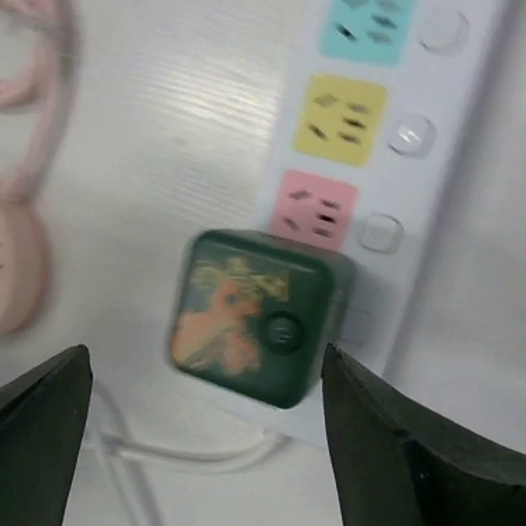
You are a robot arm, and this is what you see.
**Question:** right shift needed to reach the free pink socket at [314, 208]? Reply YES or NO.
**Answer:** YES

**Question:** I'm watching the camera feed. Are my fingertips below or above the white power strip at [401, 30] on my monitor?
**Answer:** below

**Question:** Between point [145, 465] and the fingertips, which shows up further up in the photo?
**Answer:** the fingertips

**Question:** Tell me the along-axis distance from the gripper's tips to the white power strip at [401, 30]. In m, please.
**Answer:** 0.144 m

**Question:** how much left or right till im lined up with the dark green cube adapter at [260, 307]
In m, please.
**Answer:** right by 0.018 m

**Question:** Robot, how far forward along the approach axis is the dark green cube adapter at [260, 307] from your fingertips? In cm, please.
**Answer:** 4.0 cm

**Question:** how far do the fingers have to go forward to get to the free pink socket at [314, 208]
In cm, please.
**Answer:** 10.3 cm

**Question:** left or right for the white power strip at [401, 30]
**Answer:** right

